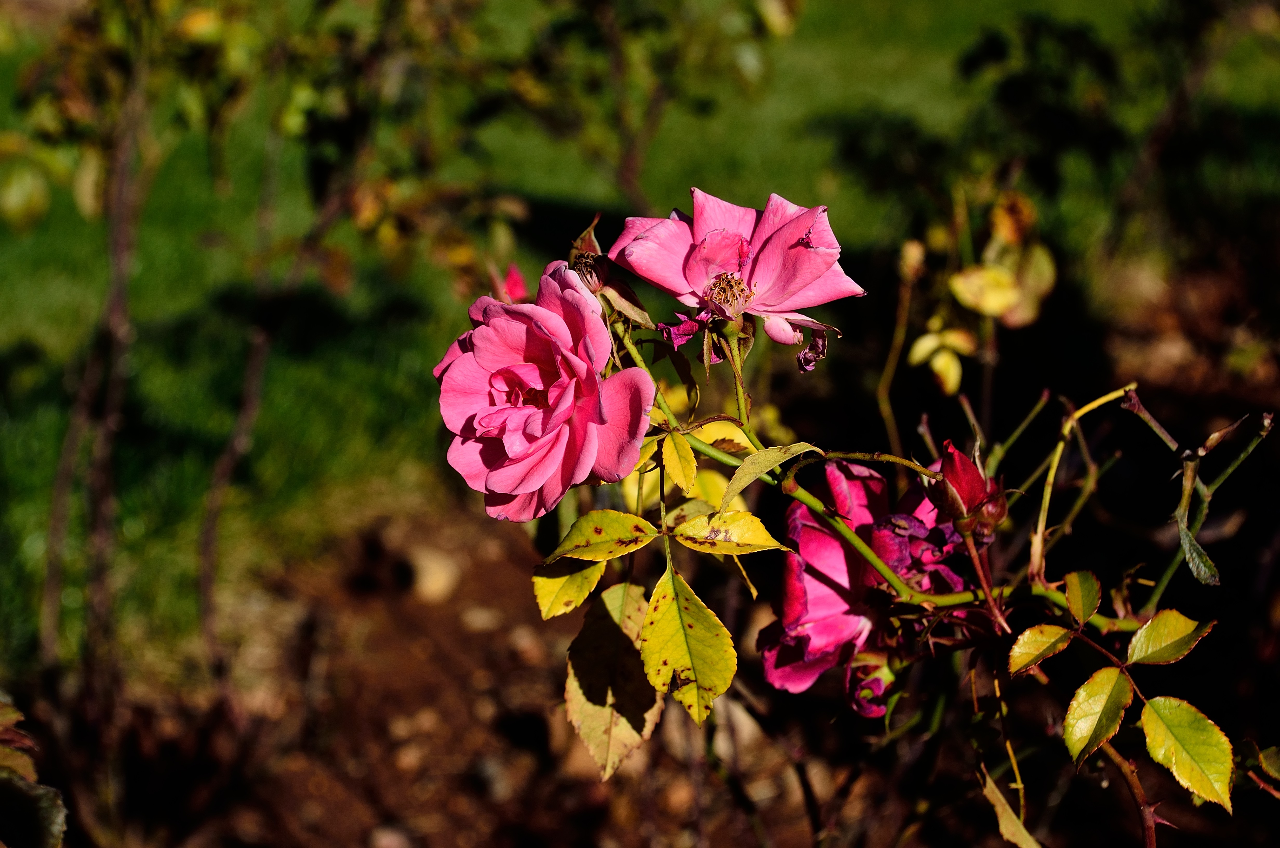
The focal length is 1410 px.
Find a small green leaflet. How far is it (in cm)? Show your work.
Pixel: (611, 680)
Opposite edges: (608, 778), (613, 585)
Apparent size = √((613 - 608)² + (778 - 585)²) = 193 px
Physical size ≈ 5.4 cm
Distance from the camera = focal length · physical size / apparent size = 1410 · 5.4 / 193 = 39.5 cm
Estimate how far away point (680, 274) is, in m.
0.362
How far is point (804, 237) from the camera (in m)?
0.351
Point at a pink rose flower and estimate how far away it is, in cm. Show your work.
Pixel: (742, 265)
Opposite edges: (617, 240), (863, 291)
Apparent size = √((863 - 617)² + (291 - 240)²) = 251 px
Physical size ≈ 6.4 cm
Distance from the camera = focal length · physical size / apparent size = 1410 · 6.4 / 251 = 36.0 cm
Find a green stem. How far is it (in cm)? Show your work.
Pixel: (869, 552)
Opposite edges: (620, 333), (1134, 629)
Apparent size = √((1134 - 620)² + (629 - 333)²) = 593 px
Physical size ≈ 15.2 cm
Distance from the camera = focal length · physical size / apparent size = 1410 · 15.2 / 593 = 36.1 cm
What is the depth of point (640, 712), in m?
0.395
